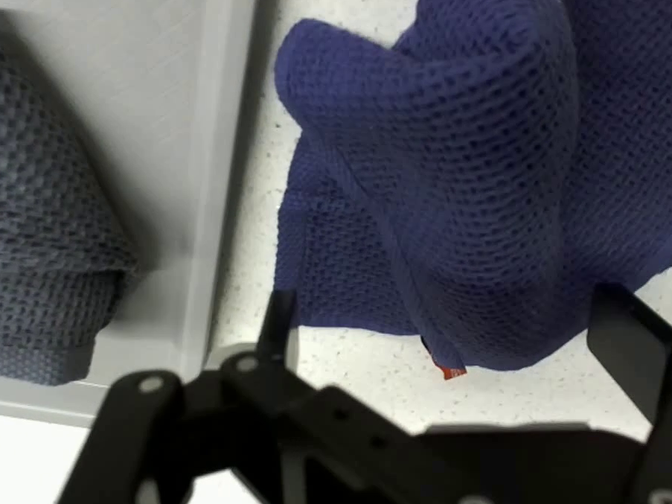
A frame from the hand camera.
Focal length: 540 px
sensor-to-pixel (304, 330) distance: 298 millimeters
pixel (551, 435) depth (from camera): 92 millimeters
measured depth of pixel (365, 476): 77 millimeters
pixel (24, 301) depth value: 220 millimeters
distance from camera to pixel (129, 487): 81 millimeters
